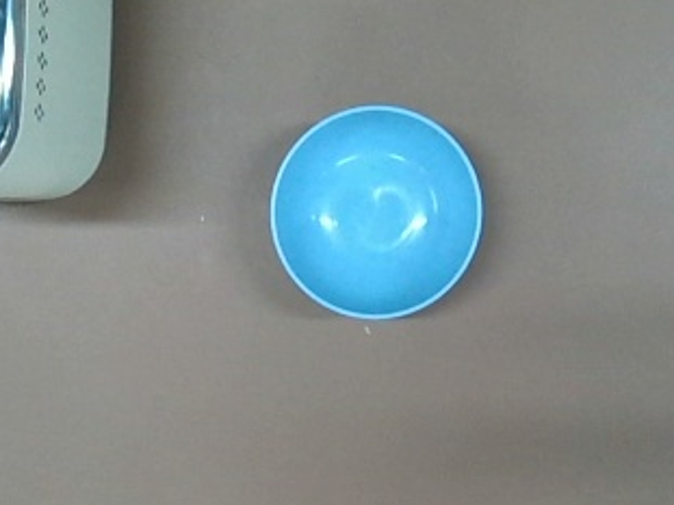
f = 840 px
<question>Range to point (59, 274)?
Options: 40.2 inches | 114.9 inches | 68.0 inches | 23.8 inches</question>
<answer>23.8 inches</answer>
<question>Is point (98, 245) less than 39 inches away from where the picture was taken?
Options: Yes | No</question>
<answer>Yes</answer>
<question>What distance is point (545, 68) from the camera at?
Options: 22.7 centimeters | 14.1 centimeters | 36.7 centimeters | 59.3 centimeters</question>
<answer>59.3 centimeters</answer>
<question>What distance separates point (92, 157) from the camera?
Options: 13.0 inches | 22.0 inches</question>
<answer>22.0 inches</answer>
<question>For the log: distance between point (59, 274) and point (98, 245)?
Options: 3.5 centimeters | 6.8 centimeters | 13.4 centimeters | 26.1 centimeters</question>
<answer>3.5 centimeters</answer>
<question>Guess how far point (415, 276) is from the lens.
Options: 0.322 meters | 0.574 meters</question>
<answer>0.574 meters</answer>
